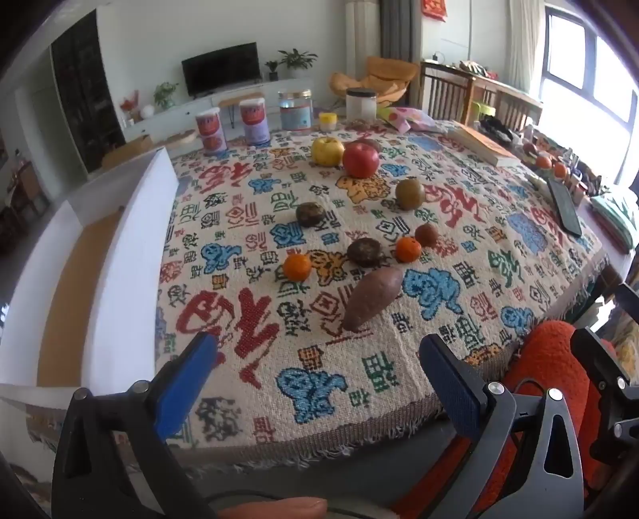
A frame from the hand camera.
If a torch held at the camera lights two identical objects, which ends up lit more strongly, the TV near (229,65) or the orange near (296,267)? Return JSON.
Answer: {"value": "the orange"}
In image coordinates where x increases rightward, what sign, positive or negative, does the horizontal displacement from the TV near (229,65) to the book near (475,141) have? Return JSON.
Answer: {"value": "positive"}
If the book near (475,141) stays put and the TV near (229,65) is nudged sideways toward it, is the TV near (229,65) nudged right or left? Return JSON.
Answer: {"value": "right"}
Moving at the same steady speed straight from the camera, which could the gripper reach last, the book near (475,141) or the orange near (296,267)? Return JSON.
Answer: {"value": "the book"}
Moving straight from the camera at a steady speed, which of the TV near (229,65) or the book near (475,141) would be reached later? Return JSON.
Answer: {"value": "the TV"}
